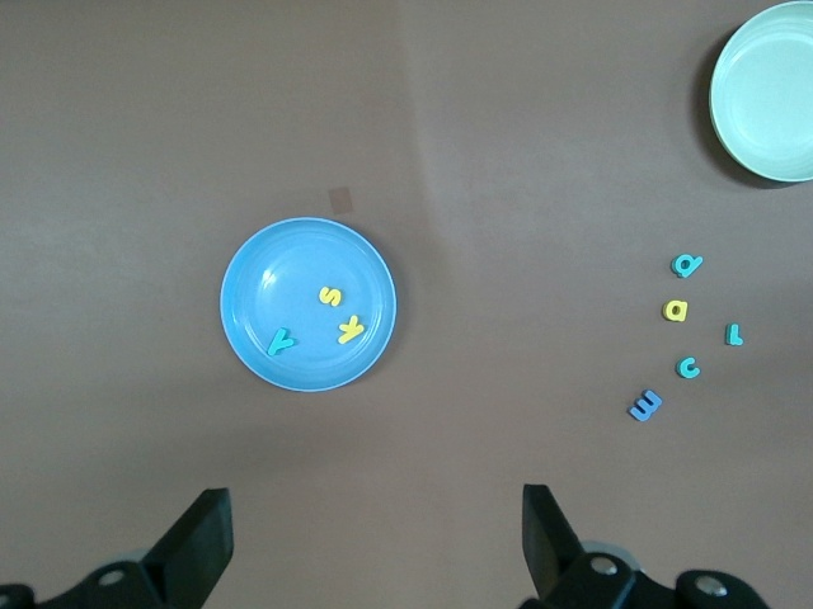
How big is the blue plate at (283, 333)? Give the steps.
Real span ≈ 19.6 cm
Edges: (221, 305), (395, 305)
Apparent span = 395 - 221 = 174 px
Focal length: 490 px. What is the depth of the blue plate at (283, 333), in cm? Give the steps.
Depth = focal length * real span / apparent span = 490 * 19.6 / 174 = 55.2 cm
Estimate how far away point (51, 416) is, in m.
0.582
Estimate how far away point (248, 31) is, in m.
0.551
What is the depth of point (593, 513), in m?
0.607
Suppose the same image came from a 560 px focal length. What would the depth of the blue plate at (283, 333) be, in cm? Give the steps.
Depth = focal length * real span / apparent span = 560 * 19.6 / 174 = 63.1 cm
